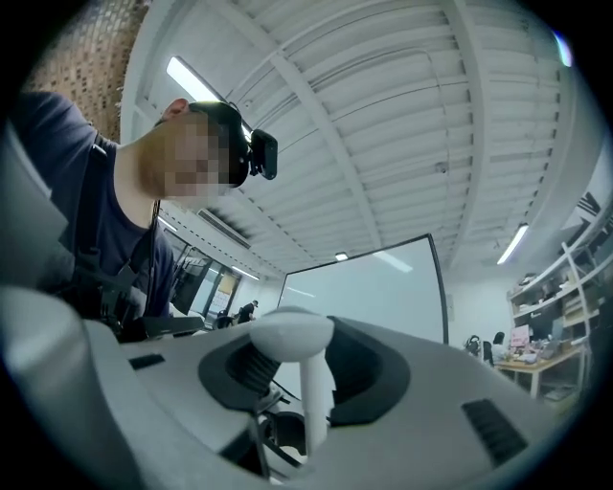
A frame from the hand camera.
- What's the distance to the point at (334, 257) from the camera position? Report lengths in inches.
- Roughly 135.9in.
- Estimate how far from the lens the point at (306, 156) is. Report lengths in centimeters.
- 155.8cm or so.
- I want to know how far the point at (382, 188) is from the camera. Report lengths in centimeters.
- The camera is 165.7cm from the point at (382, 188).
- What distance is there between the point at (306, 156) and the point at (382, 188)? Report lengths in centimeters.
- It comes to 102.4cm.
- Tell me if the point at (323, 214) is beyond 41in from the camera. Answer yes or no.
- yes
